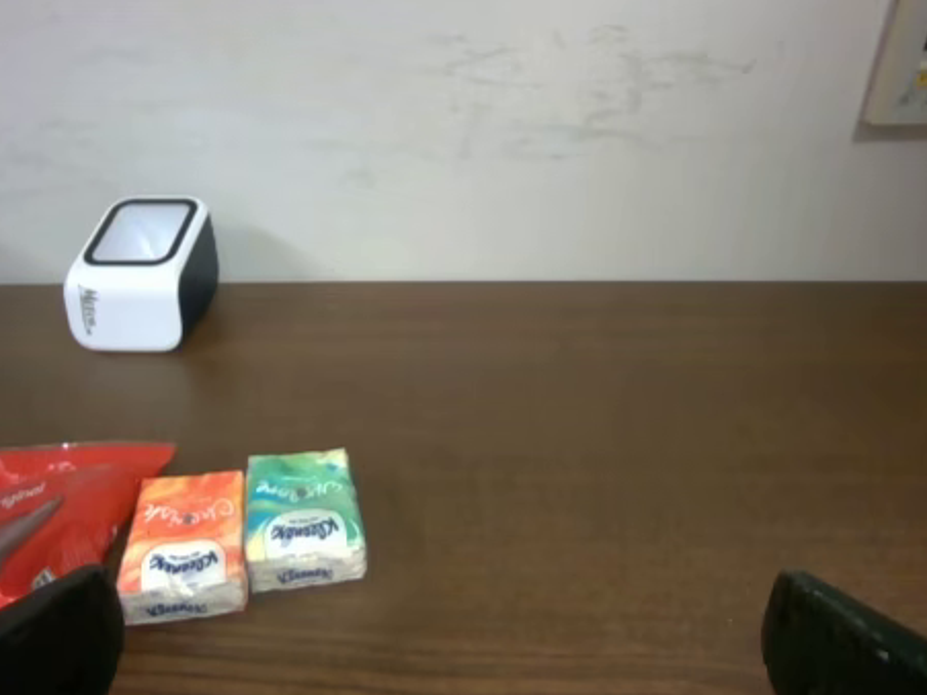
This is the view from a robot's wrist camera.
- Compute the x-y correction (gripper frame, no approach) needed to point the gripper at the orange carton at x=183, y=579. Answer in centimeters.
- 11.2 cm left; 13.5 cm down.
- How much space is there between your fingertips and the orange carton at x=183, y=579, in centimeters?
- Around 23.0 cm.
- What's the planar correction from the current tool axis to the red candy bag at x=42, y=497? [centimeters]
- 19.6 cm left; 12.6 cm down.
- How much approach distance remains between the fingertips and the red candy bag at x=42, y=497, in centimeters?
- Around 19.4 cm.
